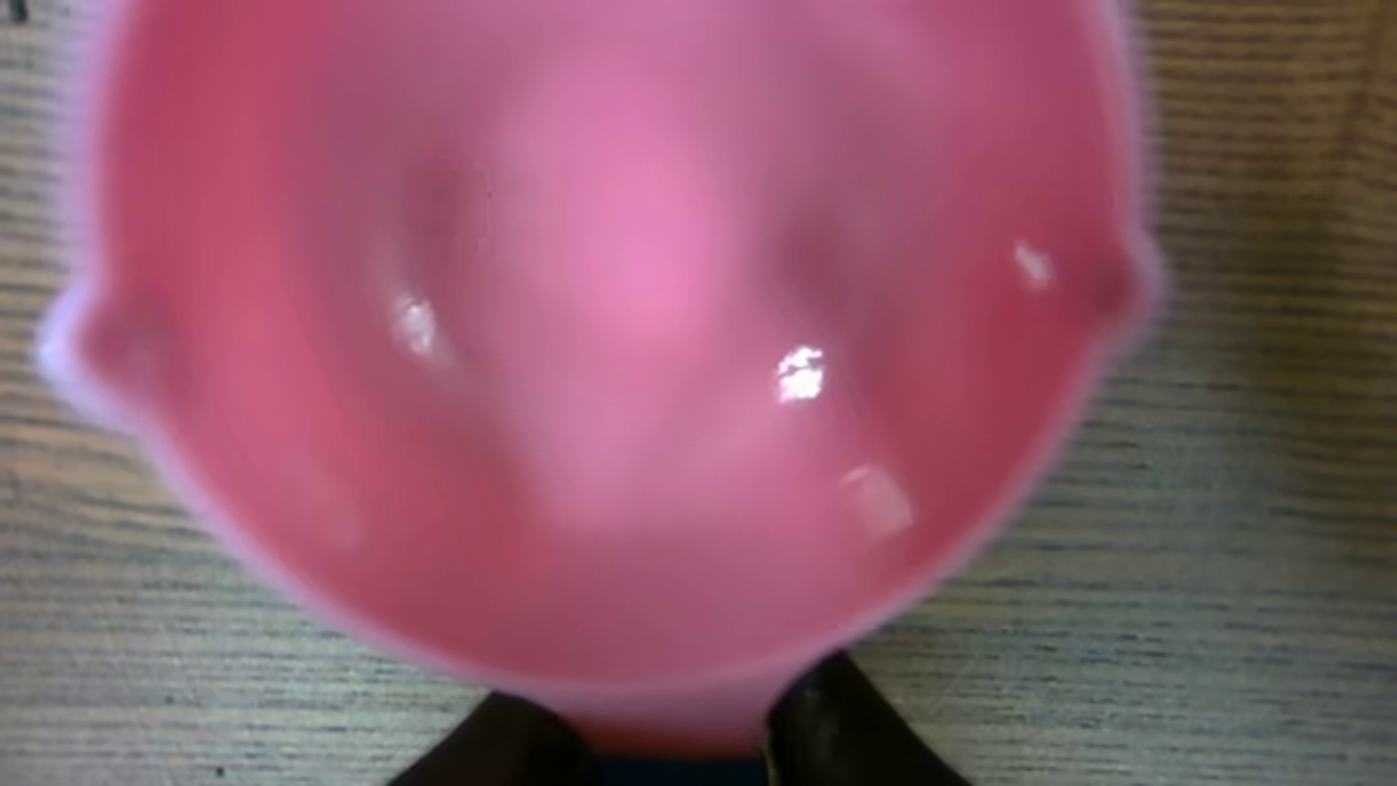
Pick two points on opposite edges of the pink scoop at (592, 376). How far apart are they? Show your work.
Actual span ≈ 13.3 cm
Edges: (53, 376), (1096, 376)
Span in the image = 1096 - 53 = 1043 px
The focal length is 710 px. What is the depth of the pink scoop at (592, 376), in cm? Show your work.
Distance = focal length · actual span / span in the image = 710 · 13.3 / 1043 = 9.1 cm
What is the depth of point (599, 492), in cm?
9.1
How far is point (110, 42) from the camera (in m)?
0.08
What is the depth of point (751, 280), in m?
0.09
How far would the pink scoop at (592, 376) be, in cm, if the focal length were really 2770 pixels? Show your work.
Distance = focal length · actual span / span in the image = 2770 · 13.3 / 1043 = 35.3 cm
